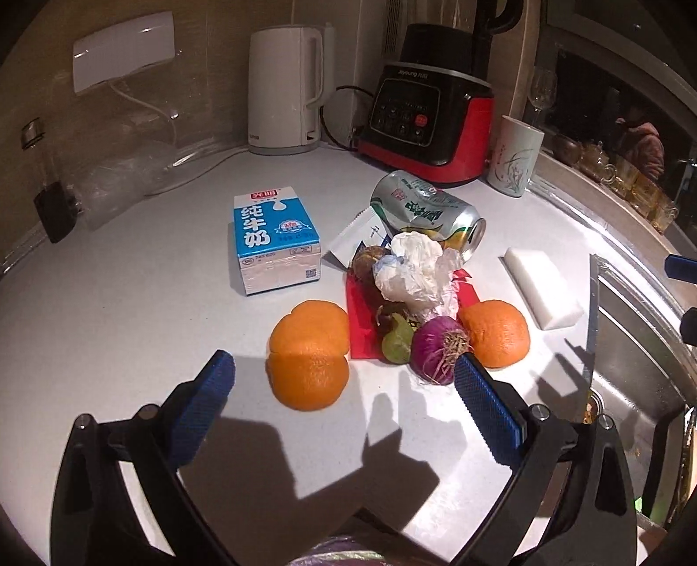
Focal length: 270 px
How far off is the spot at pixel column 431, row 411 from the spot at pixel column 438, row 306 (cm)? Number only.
7.5

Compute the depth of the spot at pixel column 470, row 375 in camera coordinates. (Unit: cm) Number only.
9.6

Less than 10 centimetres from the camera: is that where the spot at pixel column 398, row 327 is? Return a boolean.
False

